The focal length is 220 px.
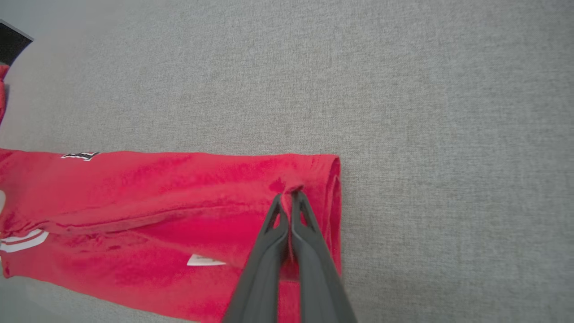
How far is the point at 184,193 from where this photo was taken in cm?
16.5

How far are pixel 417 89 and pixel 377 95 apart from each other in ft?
0.080

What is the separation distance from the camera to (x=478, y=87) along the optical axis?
130 millimetres

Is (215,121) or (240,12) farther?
(240,12)

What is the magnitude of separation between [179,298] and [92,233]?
4.11 inches

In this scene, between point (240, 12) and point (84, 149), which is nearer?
point (240, 12)

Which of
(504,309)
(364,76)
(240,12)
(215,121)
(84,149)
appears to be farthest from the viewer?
(84,149)

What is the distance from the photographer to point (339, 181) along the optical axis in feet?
0.449

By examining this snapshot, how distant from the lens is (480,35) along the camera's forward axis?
0.447 feet

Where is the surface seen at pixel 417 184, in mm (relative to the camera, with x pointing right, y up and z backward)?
(75, -3, -128)

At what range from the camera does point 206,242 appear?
15.0 centimetres

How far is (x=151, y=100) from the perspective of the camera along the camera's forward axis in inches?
8.31

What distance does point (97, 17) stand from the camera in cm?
32.4

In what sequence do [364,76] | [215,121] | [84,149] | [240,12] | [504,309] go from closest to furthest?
[504,309], [364,76], [215,121], [240,12], [84,149]

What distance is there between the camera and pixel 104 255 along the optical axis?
0.594ft

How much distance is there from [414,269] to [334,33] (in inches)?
6.75

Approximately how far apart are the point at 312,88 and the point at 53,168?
0.282m

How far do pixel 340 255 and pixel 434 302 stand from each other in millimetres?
55

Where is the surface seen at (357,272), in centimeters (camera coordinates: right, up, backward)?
(4.1, -5.4, -12.9)

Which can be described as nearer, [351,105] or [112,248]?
[351,105]

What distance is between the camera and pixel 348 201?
0.447 ft

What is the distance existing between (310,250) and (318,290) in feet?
0.044

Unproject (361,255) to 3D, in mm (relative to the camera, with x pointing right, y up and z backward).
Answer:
(43, -45, -130)
